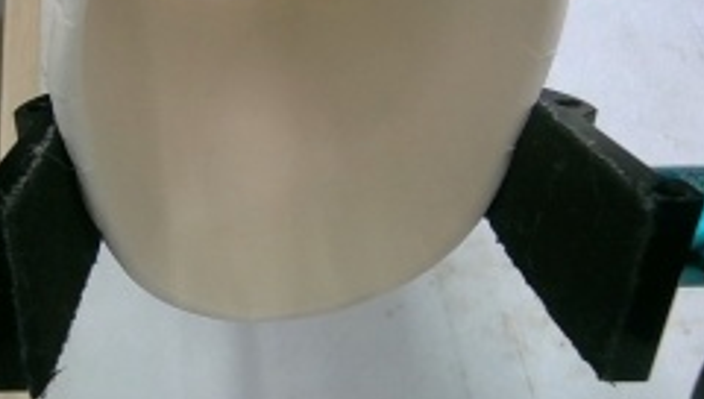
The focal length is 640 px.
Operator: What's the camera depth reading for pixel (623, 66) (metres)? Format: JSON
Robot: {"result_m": 0.306}
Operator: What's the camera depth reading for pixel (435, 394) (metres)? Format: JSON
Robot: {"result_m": 0.227}
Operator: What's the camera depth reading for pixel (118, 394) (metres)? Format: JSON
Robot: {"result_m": 0.200}
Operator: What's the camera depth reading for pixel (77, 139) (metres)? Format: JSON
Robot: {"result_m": 0.083}
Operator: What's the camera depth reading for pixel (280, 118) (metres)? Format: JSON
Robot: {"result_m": 0.137}
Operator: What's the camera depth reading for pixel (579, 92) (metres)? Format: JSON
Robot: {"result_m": 0.294}
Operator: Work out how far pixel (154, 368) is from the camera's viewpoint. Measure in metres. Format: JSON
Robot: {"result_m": 0.206}
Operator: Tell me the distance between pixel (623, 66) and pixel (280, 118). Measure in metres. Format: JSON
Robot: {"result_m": 0.221}
